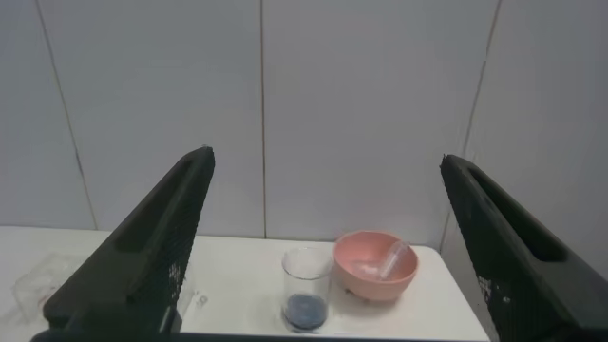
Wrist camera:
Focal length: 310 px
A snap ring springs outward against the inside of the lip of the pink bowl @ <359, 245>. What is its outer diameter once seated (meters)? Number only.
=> 0.143
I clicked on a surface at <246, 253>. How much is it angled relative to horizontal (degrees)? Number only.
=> 0
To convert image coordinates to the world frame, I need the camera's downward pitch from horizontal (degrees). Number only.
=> 22
